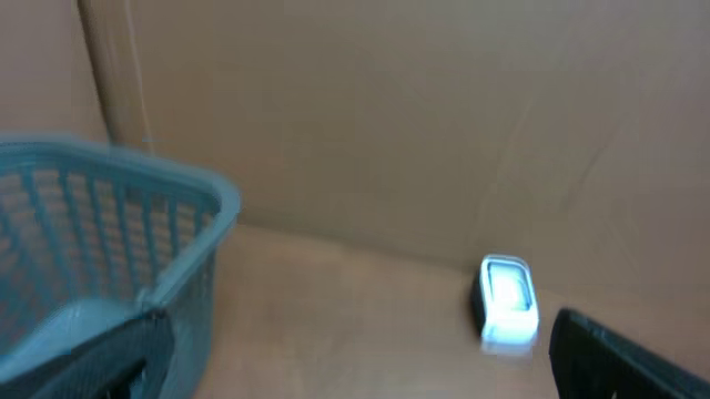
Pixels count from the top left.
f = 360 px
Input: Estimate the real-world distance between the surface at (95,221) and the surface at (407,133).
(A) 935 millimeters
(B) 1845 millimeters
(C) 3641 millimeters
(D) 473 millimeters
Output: D
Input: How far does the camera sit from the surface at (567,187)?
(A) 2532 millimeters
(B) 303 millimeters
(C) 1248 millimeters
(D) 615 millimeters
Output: D
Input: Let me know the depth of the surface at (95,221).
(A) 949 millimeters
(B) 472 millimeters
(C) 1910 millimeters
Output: B
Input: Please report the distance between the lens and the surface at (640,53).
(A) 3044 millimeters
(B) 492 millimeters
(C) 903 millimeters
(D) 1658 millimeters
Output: B
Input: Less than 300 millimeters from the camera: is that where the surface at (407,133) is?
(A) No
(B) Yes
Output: A
